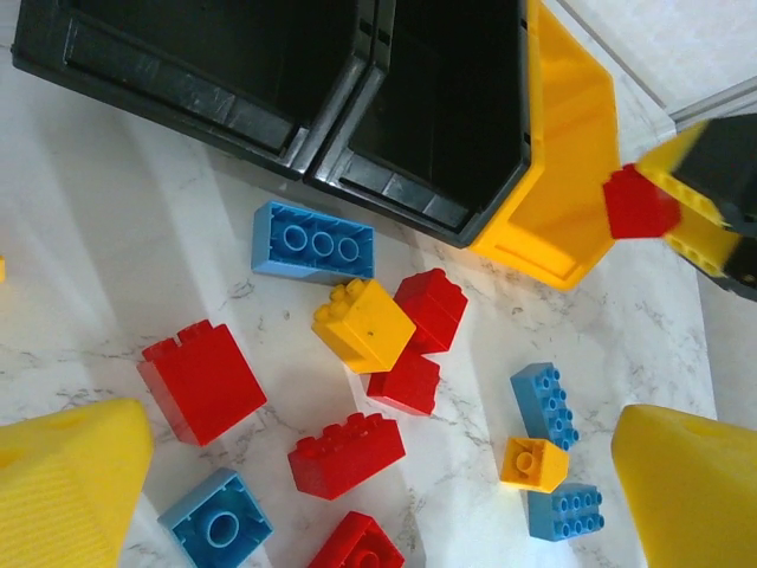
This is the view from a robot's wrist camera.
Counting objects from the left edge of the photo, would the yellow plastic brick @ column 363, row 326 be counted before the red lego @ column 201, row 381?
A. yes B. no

B.

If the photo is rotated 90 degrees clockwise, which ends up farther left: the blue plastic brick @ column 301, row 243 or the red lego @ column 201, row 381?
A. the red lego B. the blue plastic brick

A.

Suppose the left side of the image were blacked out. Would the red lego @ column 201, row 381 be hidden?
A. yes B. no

A.

